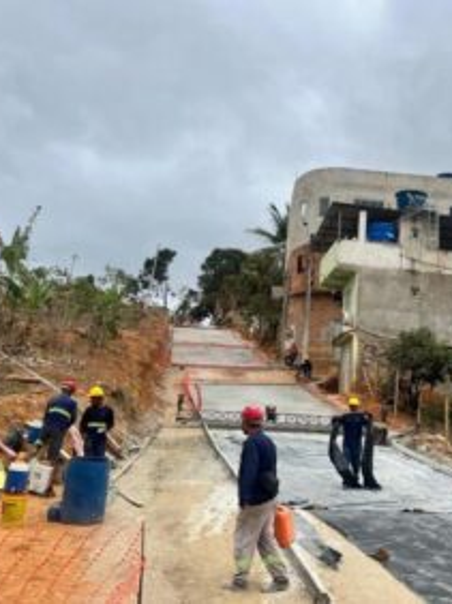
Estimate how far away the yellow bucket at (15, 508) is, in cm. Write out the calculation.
Endpoints: (14, 493), (14, 525)
Actual span: about 36.6 cm
Span in the image = 525 - 493 = 32 px
Focal length: about 860 px
Distance = focal length * actual span / span in the image = 860 * 36.6 / 32 = 983.6 cm
